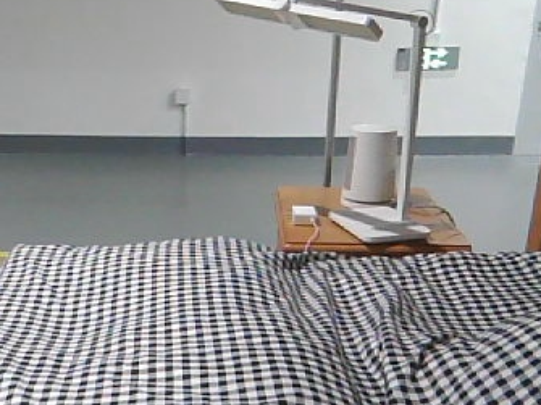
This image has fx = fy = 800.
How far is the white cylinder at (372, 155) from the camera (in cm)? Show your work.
Actual size ~ 18.3 cm
Opposite edges: (369, 204), (375, 126)
Size in the image = sqrt((375 - 369)**2 + (204 - 126)**2) = 78 px
Depth = focal length * actual size / size in the image = 800 * 18.3 / 78 = 187.7 cm
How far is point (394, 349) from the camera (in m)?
1.070
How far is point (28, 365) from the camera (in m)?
1.026
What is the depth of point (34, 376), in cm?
99.5
